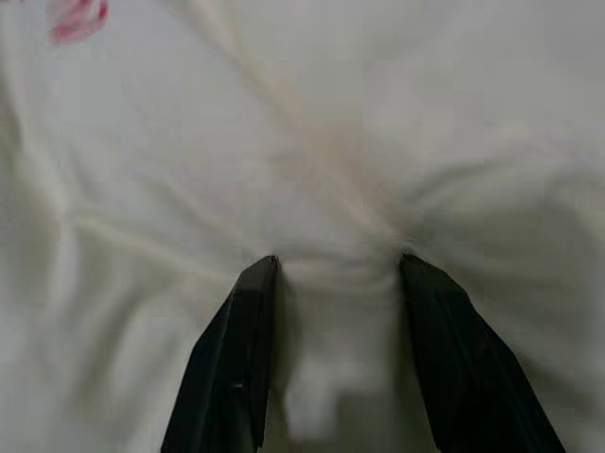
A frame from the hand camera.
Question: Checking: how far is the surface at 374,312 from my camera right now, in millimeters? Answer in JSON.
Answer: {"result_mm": 97}

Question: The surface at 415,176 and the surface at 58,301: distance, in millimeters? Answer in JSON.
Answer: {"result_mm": 100}

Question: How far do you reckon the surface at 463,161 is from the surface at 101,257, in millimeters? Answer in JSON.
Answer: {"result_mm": 103}

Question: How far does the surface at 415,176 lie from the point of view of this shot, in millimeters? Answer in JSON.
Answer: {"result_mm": 98}

